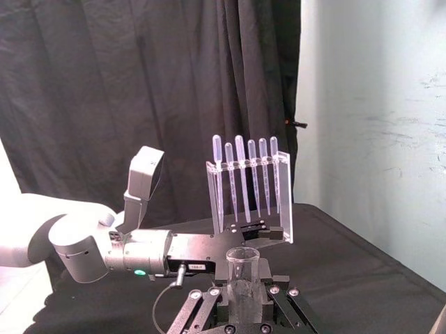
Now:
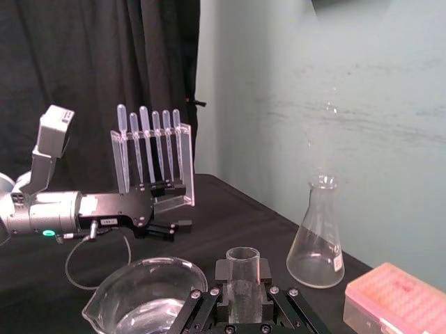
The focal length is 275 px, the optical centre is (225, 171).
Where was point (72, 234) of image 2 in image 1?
[161, 275]
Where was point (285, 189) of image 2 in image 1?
[407, 225]
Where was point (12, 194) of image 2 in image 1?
[109, 232]
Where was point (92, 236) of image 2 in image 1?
[178, 283]
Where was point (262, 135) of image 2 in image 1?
[375, 158]
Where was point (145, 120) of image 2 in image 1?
[240, 149]
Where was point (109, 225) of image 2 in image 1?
[196, 270]
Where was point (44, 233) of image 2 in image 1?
[135, 272]
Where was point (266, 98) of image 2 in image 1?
[380, 115]
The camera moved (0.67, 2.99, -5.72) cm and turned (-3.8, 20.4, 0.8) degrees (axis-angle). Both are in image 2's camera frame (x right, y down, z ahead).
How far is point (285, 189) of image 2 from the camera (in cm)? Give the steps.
Same point in image 1: (407, 225)
Lens distortion: small
Corrected for the turn = (407, 225) rotated by (3.8, -20.4, -0.8) degrees = (288, 198)
Disparity in y = 198 - 189 = 9 px, too small to triangulate
Depth by eye ~ 100.2 cm
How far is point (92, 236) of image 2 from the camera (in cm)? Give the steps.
Same point in image 1: (178, 283)
Lens distortion: small
Corrected for the turn = (178, 283) rotated by (3.8, -20.4, -0.8) degrees = (70, 277)
Disparity in y = 277 - 236 = 41 px
Pixels from centre = 277 - 171 = 106 px
Depth = (focal length * move down - pixels from centre * move ahead) / disparity = (275 * 2.99 - 106 * (-5.72)) / 41 = (822.25 - (-606.32)) / 41 = 1428.57 / 41 = 34.8 cm
